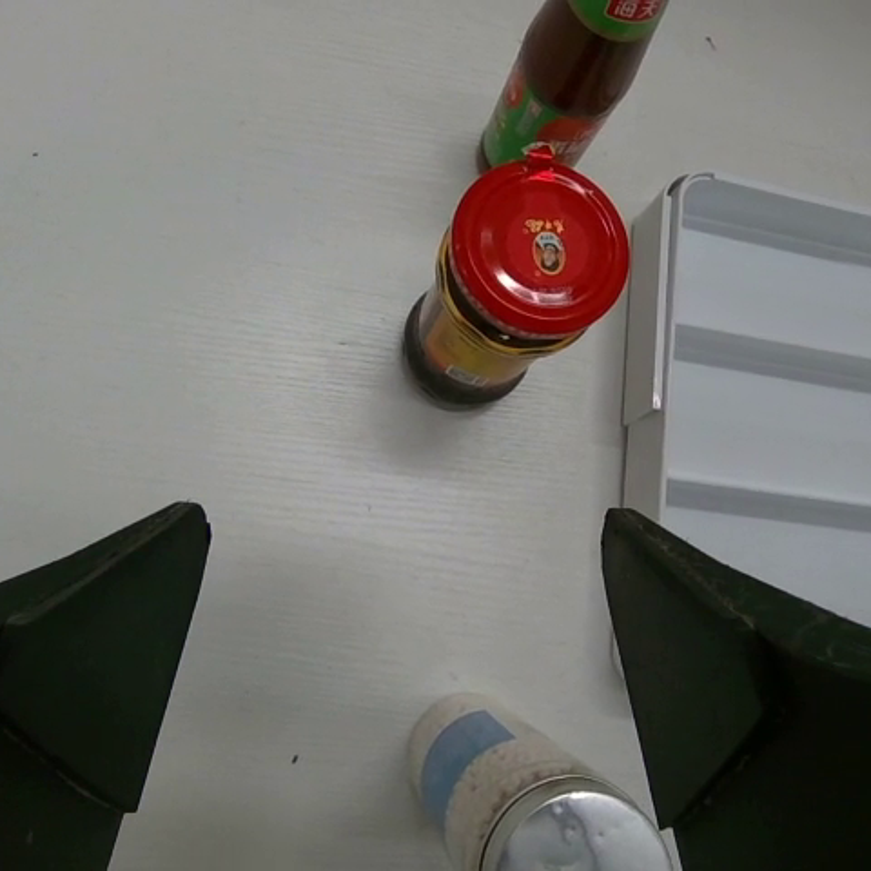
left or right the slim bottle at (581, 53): right
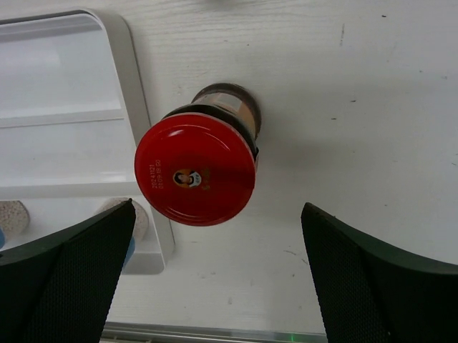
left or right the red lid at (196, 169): left
